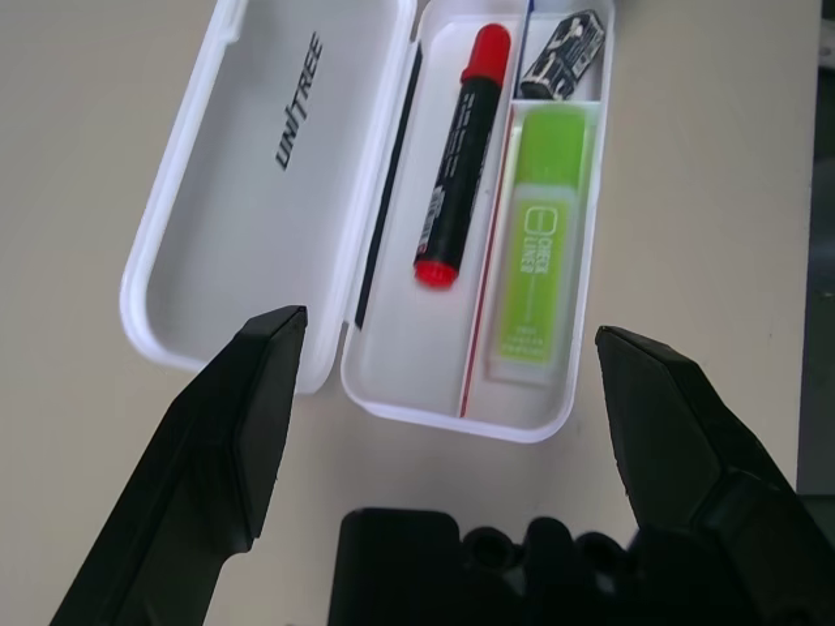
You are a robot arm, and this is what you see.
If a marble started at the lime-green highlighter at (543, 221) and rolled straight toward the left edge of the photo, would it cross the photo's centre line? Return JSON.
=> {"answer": "yes"}
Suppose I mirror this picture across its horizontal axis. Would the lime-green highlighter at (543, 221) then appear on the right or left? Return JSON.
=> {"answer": "right"}
